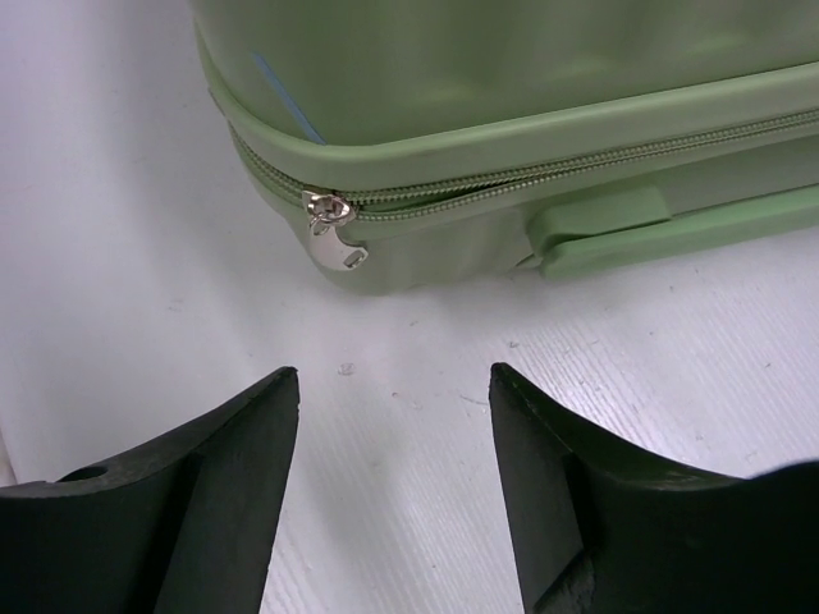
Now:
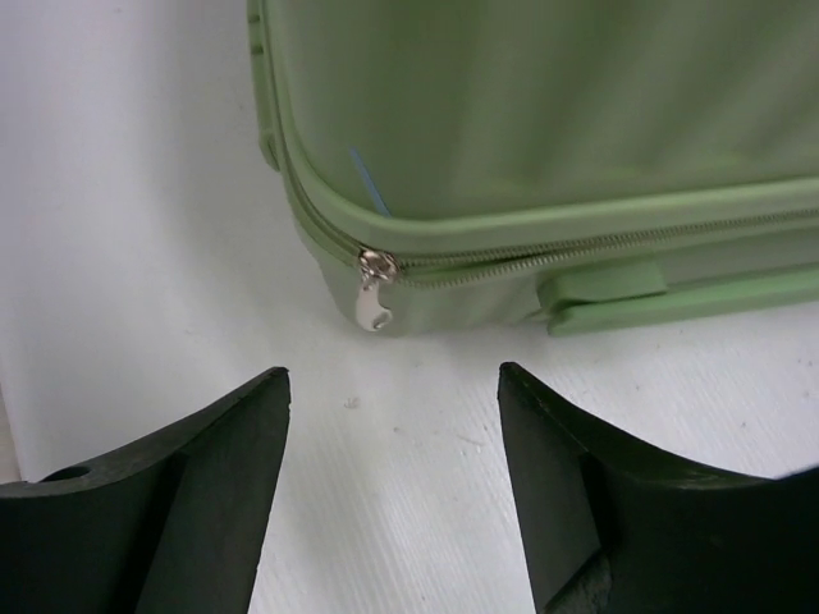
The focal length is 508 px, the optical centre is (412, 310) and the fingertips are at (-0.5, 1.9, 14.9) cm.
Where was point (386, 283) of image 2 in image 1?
[342, 228]
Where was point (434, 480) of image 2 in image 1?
[438, 444]
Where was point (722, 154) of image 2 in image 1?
[712, 32]
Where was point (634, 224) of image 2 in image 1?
[623, 135]
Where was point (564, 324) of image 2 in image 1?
[557, 262]
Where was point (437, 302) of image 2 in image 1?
[414, 251]
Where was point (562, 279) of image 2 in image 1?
[550, 212]
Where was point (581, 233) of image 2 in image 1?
[557, 150]
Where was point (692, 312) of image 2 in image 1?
[704, 242]
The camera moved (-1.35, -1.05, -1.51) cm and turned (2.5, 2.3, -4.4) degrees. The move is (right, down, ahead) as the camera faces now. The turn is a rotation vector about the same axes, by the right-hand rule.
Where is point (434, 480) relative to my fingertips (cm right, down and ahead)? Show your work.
Same point in image 1: (438, 444)
Lens distortion: small
Without the rotation = (438, 444) rotated by (-2.5, -2.3, 4.4) degrees = (406, 469)
Shift in x = 406 − 434 = -28 px
Pixels from centre = 406 − 412 = -6 px
Depth = (focal length × move right − pixels from centre × move ahead) / shift = (508 × (-1.35) − (-6) × (-1.51)) / (-28) = (-685.8 − 9.06) / (-28) = -694.86 / (-28) = 24.8 cm
Right of the camera = (x − centre x) × depth / focal length = (434 − 412) × 24.8 / 508 = 1.1 cm
Down from the camera = (y − centre y) × depth / focal length = (480 − 310) × 24.8 / 508 = 8.3 cm
Offset = (right, down, depth) − fingertips = (1.1, 8.3, 24.8) − (-0.5, 1.9, 14.9) = (1.6, 6.4, 9.9) cm
Between the fingers? no
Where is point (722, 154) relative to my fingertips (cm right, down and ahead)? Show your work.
Same point in image 1: (712, 32)
Lens distortion: small
Without the rotation = (712, 32) rotated by (-2.5, -2.3, 4.4) degrees = (698, 88)
Shift in y = 88 − 154 = -66 px
Pixels from centre = 88 − 310 = -222 px
Depth = (focal length × move down − pixels from centre × move ahead) / shift = (508 × (-1.05) − (-222) × (-1.51)) / (-66) = (-533.4 − 335.22) / (-66) = -868.62 / (-66) = 13.2 cm
Right of the camera ≈ 8.2 cm
Down from the camera ≈ -4.1 cm
Offset = (right, down, depth) − fingertips = (8.2, -4.1, 13.2) − (-0.5, 1.9, 14.9) = (8.7, -6.0, -1.7) cm
Between the fingers? no
